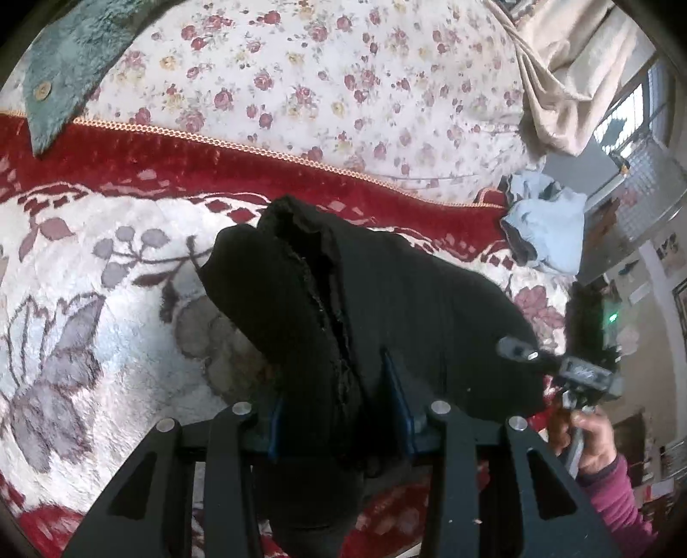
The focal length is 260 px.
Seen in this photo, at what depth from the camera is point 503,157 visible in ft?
1.754

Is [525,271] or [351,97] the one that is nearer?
[351,97]

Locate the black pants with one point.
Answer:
(387,301)

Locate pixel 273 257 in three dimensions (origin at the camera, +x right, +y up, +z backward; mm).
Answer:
(-29, 13, -109)

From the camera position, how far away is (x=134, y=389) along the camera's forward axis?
0.401ft

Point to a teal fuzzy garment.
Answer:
(69, 65)

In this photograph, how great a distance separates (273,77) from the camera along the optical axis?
261 mm

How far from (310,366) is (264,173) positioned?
312 mm

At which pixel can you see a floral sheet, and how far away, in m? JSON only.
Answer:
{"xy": [322, 86], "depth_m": 0.297}

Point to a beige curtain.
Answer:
(571, 77)

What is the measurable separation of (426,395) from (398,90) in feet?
1.531

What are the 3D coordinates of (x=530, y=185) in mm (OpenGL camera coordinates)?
(514, 281, -543)

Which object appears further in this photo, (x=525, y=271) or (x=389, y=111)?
(x=525, y=271)

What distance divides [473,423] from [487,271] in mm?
505

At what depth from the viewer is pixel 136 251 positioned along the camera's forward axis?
0.175 m

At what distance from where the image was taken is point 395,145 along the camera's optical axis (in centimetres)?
40.0

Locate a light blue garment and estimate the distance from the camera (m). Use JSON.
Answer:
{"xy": [545, 223], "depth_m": 0.469}

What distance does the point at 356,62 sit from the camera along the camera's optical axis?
0.293 m

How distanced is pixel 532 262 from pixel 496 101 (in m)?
0.389

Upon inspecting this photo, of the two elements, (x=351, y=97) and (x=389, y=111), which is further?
(x=389, y=111)

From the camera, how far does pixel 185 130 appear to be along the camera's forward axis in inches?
9.82

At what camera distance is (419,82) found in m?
0.358
